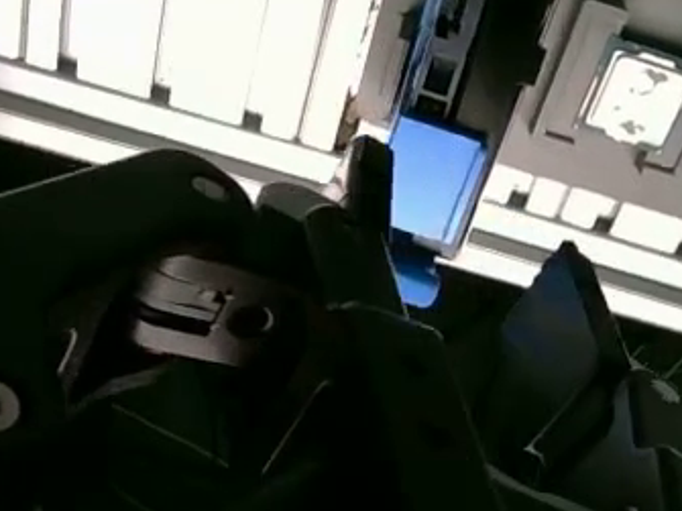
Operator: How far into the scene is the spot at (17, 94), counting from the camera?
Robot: 35.7 centimeters
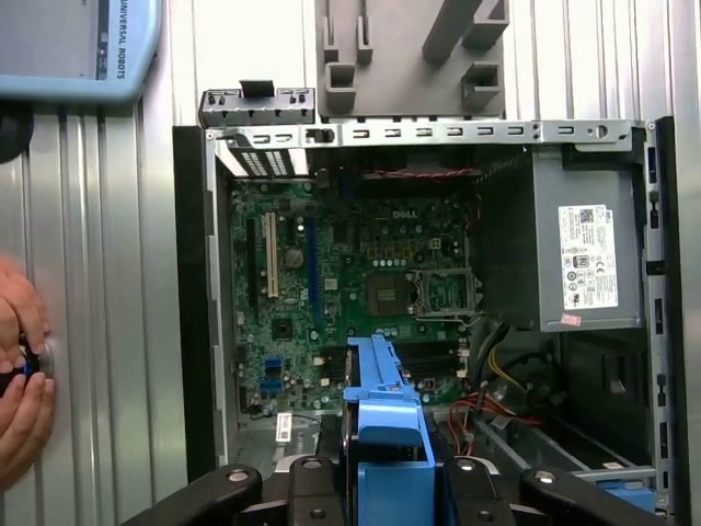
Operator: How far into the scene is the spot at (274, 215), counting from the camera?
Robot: 43.7 centimeters
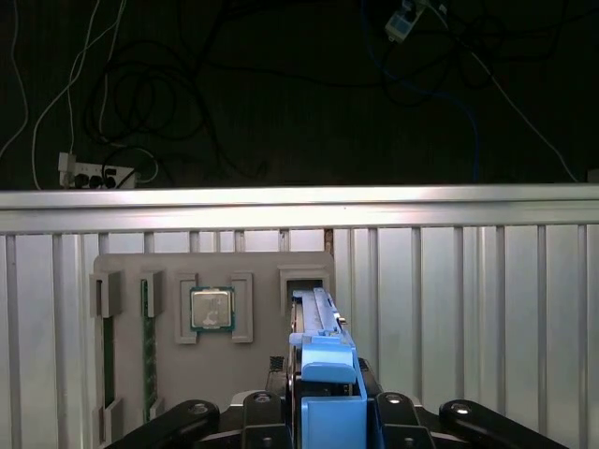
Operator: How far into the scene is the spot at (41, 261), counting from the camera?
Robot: 32.1 centimeters
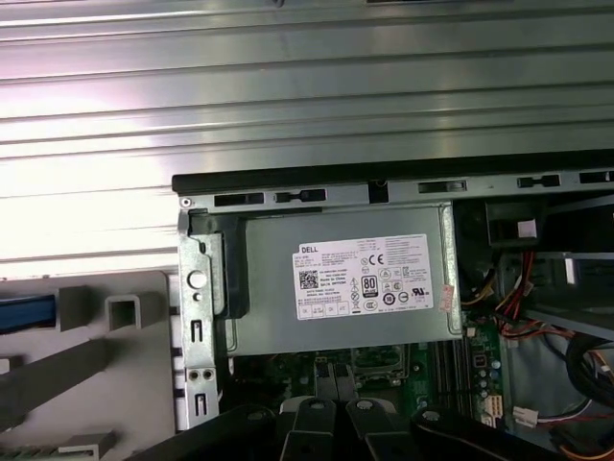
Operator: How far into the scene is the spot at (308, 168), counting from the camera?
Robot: 20.7 centimeters
